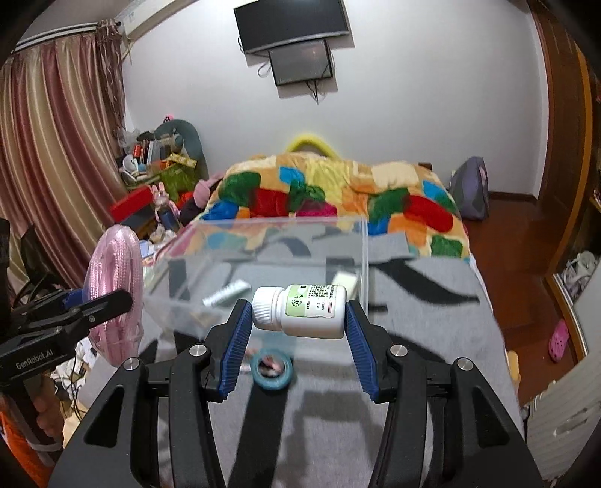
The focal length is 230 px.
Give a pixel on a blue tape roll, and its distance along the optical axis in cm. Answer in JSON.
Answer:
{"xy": [272, 369], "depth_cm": 20.4}

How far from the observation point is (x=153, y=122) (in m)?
1.597

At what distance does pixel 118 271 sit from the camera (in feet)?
0.434

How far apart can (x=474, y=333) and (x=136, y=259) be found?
326mm

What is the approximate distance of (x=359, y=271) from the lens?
1.005 feet

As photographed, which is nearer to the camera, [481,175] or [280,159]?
[280,159]

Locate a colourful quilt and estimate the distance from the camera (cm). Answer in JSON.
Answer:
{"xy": [337, 195], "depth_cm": 82.3}

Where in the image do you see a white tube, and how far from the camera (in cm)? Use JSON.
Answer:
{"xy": [227, 294], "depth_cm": 29.3}

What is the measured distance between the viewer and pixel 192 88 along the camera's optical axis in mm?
1395

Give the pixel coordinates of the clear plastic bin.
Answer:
[270,240]

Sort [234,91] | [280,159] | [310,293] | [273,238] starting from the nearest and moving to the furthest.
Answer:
[310,293], [273,238], [280,159], [234,91]

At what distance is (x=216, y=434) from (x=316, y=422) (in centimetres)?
9.6

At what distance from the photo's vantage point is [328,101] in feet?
4.505

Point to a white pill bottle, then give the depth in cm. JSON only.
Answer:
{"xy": [301, 311], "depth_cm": 11.2}

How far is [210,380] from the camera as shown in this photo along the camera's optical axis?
0.063 m

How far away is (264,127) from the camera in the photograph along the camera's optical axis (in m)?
1.566

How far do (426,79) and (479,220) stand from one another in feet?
3.524

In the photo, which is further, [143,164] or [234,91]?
[143,164]

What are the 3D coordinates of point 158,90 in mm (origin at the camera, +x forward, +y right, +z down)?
(1398, -1197, -1389)

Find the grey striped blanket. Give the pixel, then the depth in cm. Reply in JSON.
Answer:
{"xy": [463, 332], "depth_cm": 19.2}

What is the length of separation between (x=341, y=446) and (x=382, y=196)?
0.719 metres

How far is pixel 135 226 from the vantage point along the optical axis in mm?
1074

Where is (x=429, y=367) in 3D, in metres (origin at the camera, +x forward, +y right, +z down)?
(0.067, 0.050, 0.044)
